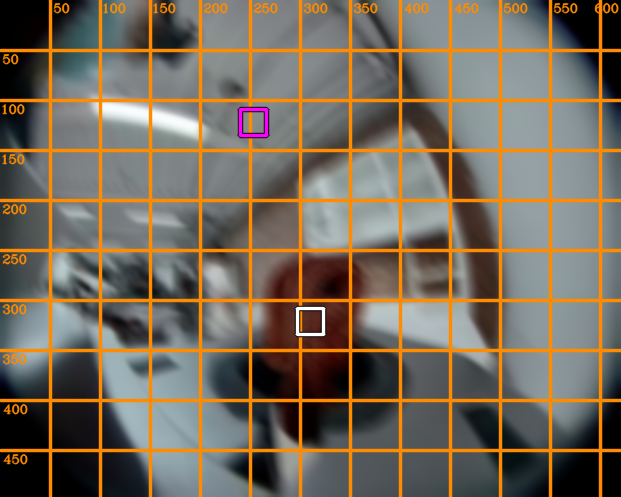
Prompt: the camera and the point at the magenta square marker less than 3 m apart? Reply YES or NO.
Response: YES

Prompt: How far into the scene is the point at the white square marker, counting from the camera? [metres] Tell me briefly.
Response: The point at the white square marker sits 0.06 m from the camera.

